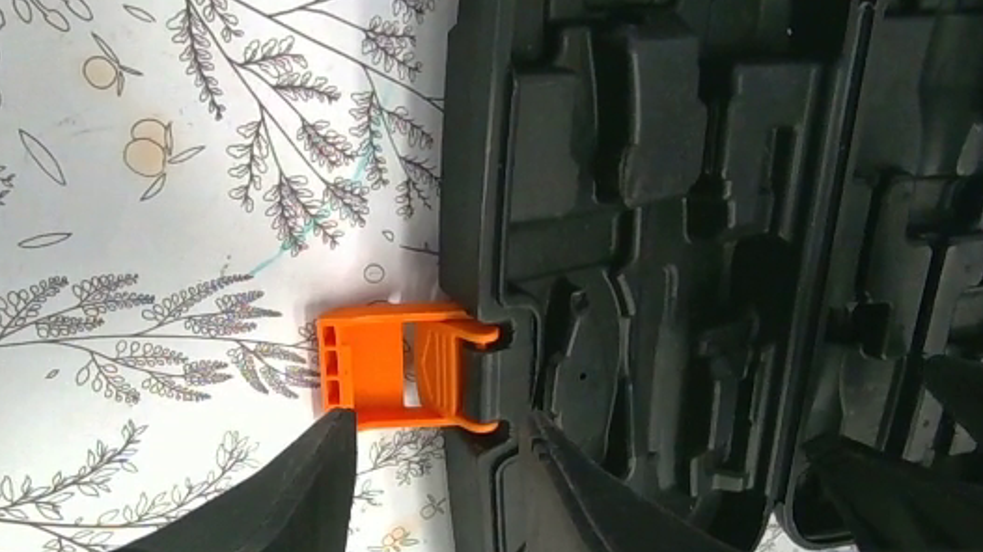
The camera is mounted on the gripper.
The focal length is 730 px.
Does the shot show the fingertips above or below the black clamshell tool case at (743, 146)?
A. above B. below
B.
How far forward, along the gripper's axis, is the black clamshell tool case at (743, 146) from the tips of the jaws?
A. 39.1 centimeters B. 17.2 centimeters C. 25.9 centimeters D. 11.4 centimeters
D.
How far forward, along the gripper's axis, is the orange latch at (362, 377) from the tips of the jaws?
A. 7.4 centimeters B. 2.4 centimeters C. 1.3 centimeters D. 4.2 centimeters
D.
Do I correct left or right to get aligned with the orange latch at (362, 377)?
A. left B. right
A.
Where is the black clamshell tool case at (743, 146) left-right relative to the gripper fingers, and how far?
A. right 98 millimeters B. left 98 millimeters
A.
